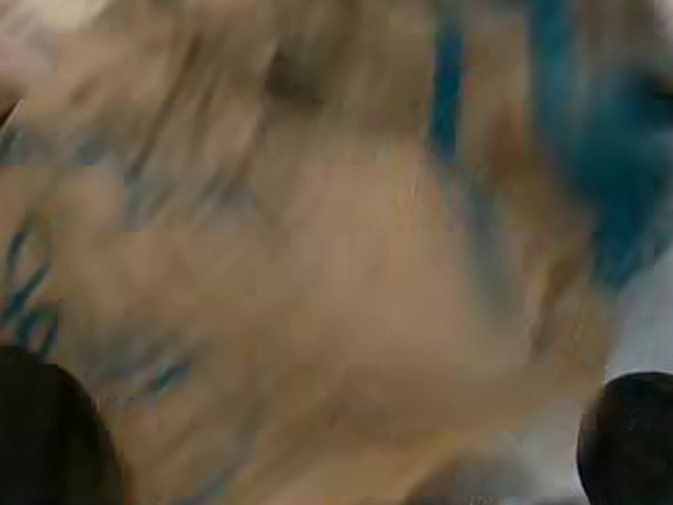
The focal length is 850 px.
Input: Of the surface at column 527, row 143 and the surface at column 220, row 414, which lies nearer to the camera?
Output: The surface at column 220, row 414
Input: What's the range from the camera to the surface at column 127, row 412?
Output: About 9.5 cm
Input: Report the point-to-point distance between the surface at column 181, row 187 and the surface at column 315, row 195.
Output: About 1.7 cm
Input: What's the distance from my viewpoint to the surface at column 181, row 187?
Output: About 10.7 cm
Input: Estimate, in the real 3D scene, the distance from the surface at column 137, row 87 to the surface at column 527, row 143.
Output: About 5.3 cm
